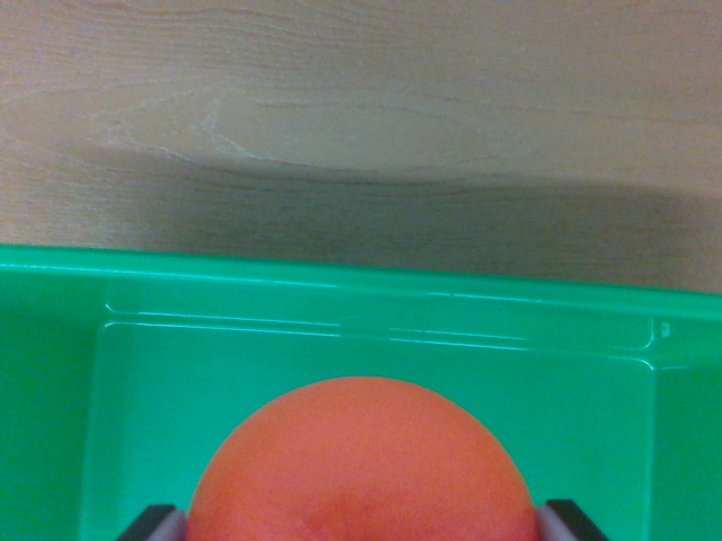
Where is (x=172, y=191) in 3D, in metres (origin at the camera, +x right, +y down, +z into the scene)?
(-0.123, -0.056, 0.440)

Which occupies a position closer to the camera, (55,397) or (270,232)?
(55,397)

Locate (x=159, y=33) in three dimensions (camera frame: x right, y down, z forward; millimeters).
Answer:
(-132, -158, 447)

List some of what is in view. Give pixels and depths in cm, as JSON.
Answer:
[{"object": "green bin", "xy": [361, 276], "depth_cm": 30.5}]

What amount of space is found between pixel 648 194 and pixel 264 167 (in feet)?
0.797

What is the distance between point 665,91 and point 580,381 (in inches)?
7.54

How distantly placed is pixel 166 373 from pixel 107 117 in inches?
6.60

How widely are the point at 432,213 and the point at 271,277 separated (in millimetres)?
162

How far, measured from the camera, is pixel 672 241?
435mm

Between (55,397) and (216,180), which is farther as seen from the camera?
(216,180)

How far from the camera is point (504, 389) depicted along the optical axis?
426mm

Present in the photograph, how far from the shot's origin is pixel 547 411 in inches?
16.75

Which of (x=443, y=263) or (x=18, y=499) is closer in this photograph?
(x=18, y=499)

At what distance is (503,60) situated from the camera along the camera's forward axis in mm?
442

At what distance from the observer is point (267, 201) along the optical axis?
1.439 feet

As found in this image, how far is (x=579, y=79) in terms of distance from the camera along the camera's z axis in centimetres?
44.1

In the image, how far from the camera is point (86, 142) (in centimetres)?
44.2

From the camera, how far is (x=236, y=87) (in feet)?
1.454
